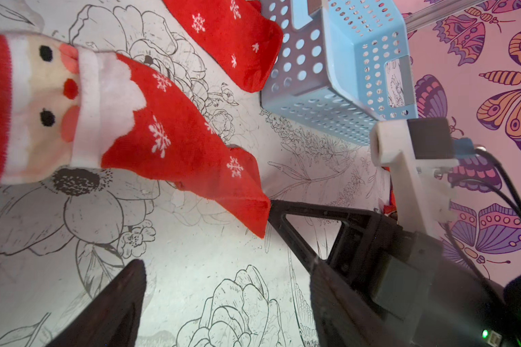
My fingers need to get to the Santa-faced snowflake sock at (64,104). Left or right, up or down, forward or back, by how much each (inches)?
The move is 3.6 inches left, 1.9 inches up and 2.4 inches forward.
